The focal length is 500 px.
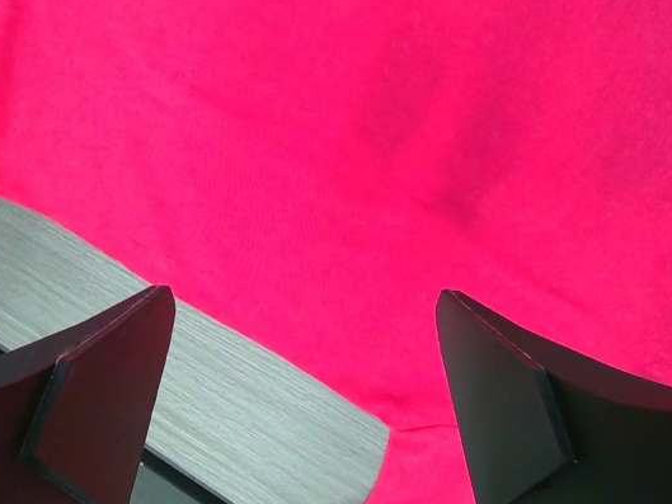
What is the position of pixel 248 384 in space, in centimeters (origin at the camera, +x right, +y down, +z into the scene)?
(-5.5, 8.2, 30.8)

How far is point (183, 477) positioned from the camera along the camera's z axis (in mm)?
351

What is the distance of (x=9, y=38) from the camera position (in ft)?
0.910

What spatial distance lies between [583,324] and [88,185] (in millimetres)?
283

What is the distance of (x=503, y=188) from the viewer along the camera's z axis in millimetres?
230

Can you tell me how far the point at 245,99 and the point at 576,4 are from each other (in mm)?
154

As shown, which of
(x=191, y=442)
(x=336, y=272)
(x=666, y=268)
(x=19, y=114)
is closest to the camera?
(x=666, y=268)

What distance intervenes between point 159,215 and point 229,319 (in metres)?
0.074

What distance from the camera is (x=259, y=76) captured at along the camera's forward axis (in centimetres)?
24.7

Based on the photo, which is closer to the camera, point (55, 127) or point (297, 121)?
point (297, 121)

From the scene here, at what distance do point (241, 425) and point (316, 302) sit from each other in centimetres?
10.8

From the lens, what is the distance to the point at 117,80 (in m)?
0.270

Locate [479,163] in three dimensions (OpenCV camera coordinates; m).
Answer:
(0.065, -0.041, 0.230)

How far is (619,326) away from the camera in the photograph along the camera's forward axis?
23.1 centimetres

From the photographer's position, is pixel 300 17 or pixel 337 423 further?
pixel 337 423

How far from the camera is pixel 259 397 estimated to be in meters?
0.308

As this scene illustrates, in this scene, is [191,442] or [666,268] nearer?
[666,268]

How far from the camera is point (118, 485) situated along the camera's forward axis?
4.27 inches

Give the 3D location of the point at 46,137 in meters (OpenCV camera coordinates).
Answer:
(-0.178, -0.070, 0.294)

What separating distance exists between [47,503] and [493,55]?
21.8 centimetres

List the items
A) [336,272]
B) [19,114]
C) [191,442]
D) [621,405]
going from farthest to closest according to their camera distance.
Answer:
1. [191,442]
2. [19,114]
3. [336,272]
4. [621,405]

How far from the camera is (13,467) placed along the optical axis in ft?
0.227

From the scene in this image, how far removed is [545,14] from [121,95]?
0.717 feet
